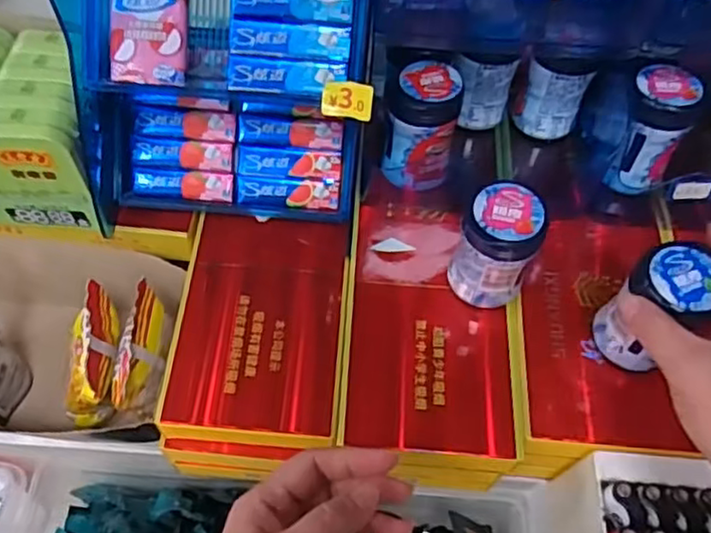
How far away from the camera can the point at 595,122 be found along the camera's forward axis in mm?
497

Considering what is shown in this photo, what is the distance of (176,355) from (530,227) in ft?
0.76

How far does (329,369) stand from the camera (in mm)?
413

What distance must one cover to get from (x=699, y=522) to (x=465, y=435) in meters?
0.13

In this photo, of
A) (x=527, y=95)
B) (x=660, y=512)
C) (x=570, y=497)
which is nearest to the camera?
(x=660, y=512)

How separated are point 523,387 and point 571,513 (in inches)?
3.47

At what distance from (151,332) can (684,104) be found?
0.38 metres

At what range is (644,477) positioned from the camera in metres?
0.39

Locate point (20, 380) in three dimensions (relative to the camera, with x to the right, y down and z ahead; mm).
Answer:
(-250, 85, 478)

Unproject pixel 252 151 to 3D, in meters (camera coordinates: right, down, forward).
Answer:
(-0.071, -0.079, 0.446)

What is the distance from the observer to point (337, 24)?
377 millimetres

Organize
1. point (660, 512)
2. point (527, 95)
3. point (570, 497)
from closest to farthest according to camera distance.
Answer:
point (660, 512) < point (570, 497) < point (527, 95)

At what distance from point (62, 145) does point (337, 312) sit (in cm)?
19.9

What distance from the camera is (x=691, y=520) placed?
373 millimetres

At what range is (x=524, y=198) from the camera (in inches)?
15.36

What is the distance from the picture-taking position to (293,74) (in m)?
0.38

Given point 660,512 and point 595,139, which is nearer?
point 660,512

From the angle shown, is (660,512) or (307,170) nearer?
(660,512)

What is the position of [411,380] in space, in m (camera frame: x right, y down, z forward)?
(0.034, 0.071, 0.410)

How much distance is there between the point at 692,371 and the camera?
0.32m

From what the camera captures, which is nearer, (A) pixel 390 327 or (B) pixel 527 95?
(A) pixel 390 327

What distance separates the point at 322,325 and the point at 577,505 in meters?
0.19

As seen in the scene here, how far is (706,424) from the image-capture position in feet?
1.01
